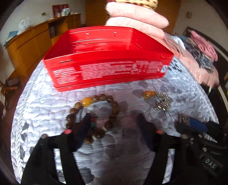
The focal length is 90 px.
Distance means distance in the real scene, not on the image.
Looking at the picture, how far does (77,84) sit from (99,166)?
0.13 m

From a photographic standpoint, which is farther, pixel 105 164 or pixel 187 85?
pixel 187 85

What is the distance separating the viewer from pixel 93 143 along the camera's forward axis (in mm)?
97

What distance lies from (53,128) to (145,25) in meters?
1.01

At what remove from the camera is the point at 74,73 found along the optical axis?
11.8 centimetres

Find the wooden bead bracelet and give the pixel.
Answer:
(93, 113)

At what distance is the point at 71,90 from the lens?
144 mm

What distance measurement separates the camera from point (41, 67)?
17.8 cm

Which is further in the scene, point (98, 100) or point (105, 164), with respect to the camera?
point (98, 100)

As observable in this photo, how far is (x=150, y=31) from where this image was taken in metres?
0.68

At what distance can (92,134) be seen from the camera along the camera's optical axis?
0.10m

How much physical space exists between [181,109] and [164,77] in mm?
93

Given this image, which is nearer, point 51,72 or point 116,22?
point 51,72

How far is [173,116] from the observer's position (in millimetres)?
131

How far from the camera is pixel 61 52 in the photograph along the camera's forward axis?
0.16 metres

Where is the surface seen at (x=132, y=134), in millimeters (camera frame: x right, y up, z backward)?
(25, -56, -109)

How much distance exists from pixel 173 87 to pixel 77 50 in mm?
315

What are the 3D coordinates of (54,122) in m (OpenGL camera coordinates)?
(-0.090, -0.043, -0.104)
